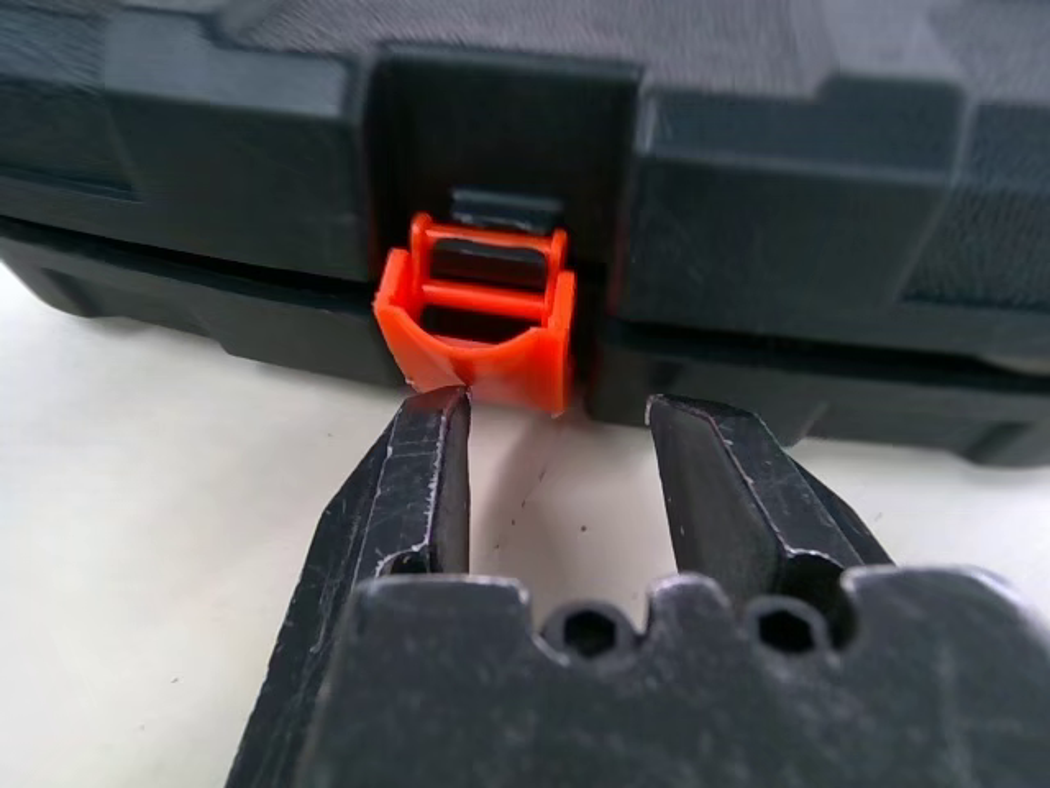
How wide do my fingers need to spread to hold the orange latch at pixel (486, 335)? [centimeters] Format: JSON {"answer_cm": 2.7}
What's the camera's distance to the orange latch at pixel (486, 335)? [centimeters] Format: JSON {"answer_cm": 9.9}
